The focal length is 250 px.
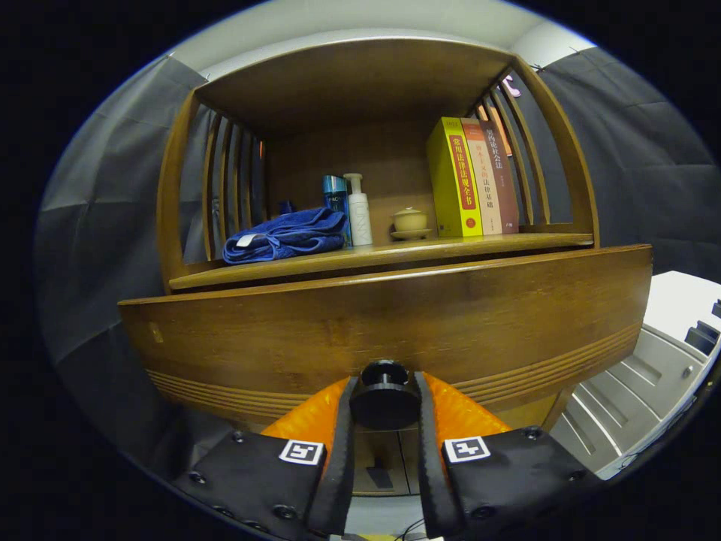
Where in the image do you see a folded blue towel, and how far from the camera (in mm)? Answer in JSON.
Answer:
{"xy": [285, 237], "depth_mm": 322}

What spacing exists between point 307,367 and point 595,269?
23.8cm

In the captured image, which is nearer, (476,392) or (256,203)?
(476,392)

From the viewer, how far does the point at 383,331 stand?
0.149m

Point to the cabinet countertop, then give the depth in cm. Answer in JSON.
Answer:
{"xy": [381, 255], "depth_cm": 22.3}

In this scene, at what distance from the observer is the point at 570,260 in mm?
129

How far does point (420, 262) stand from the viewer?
0.719 ft

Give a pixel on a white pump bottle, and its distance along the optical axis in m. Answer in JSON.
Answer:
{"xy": [358, 210], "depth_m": 0.514}

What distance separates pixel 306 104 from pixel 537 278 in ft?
1.810

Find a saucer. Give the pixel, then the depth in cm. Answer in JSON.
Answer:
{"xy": [411, 234], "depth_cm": 48.7}

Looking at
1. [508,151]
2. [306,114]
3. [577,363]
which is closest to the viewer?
[577,363]

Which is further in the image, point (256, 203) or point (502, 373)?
point (256, 203)

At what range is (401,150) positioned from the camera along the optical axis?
53.4cm

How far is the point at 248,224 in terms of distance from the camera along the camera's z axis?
1.599 ft

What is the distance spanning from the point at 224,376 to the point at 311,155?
58.4cm

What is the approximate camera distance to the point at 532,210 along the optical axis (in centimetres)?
34.6

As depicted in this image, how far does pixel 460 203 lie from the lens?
38.3 centimetres

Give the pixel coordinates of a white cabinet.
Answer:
[651,376]

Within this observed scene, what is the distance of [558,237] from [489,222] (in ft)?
0.610

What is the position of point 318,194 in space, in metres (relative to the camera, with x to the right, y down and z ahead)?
(-0.106, -0.212, 0.568)

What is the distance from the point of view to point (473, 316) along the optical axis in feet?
0.467

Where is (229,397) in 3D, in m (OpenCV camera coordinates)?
(-0.119, 0.124, 0.164)
